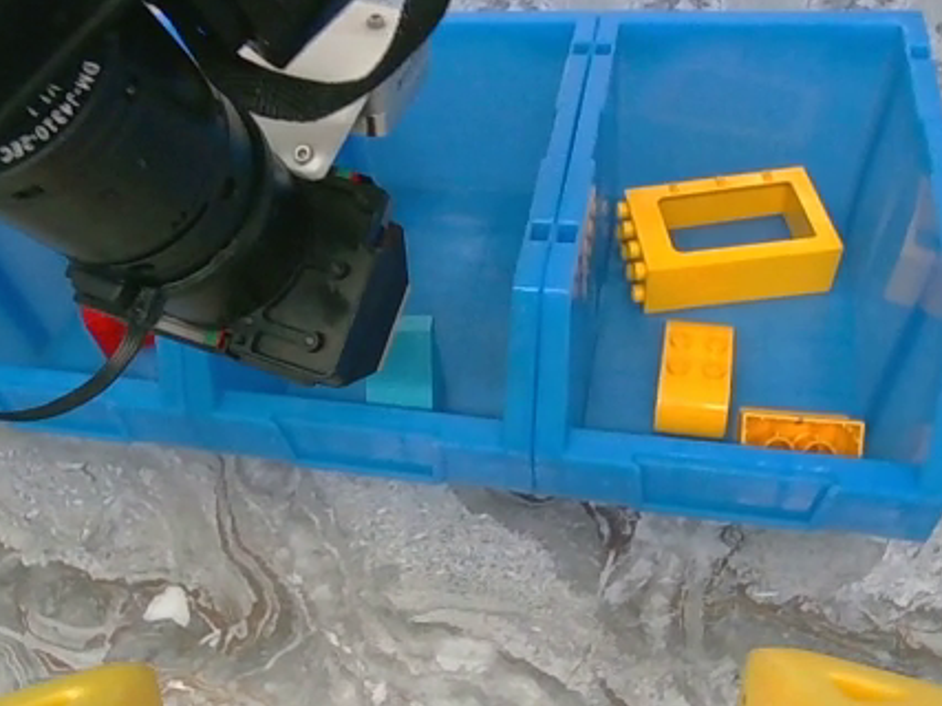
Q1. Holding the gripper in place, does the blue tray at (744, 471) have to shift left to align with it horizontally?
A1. Yes

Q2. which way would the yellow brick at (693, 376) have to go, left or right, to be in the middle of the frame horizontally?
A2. Left

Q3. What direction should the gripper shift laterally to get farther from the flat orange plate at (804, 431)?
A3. Left

